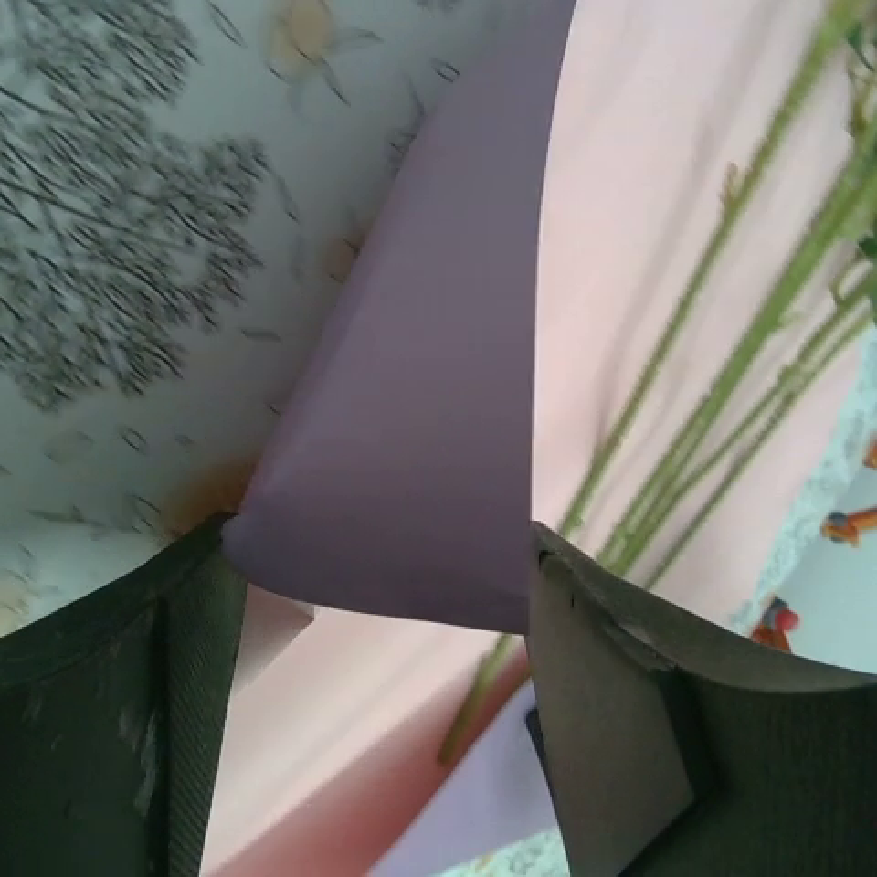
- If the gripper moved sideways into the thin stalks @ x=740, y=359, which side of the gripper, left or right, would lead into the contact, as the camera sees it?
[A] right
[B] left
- A
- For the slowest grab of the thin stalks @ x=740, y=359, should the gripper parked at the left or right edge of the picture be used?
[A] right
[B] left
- B
